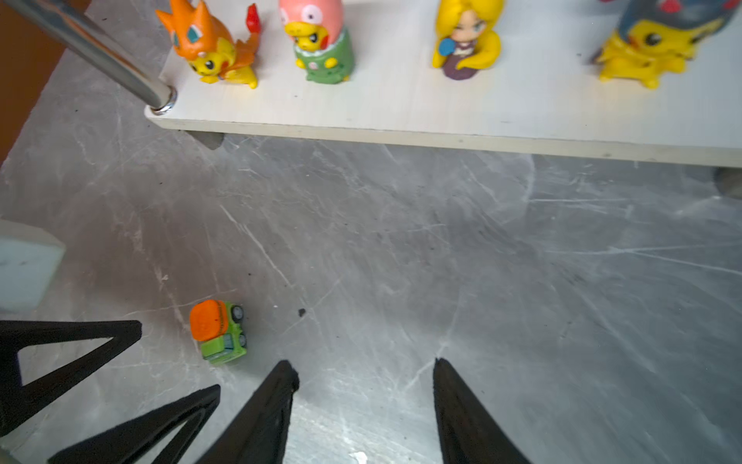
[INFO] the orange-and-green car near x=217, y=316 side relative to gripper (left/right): left
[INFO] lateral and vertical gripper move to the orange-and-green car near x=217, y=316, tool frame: 11.7 centimetres to the left; 7.3 centimetres down
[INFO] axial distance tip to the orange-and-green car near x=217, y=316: 9.9 centimetres
